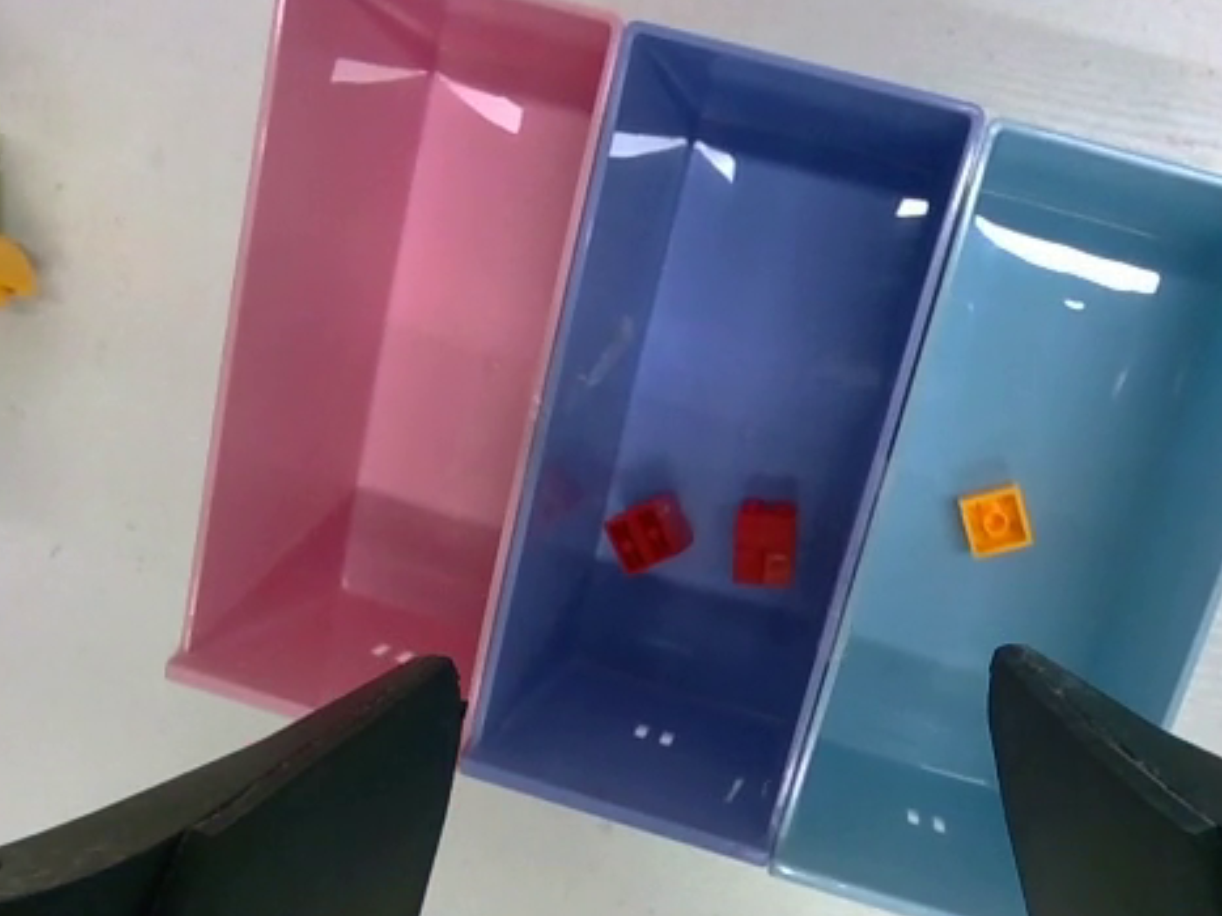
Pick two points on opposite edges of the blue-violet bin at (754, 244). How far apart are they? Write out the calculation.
Physical size ≈ 16.5 cm
Edge pixels: (616, 818), (807, 65)
Size in pixels = √((807 − 616)² + (818 − 65)²) = 777 px
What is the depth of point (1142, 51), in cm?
25.9
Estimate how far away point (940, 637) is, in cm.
28.9
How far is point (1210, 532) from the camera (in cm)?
22.1
